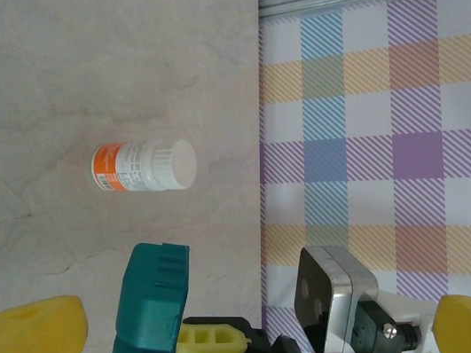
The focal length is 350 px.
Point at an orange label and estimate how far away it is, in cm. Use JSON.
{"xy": [107, 165], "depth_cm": 29.0}
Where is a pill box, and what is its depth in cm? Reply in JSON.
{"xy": [151, 309], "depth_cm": 12.1}
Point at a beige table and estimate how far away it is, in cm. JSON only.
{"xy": [84, 48], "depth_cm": 29.6}
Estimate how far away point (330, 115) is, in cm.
72.1
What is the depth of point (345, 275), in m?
0.153
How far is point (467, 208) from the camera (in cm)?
62.7
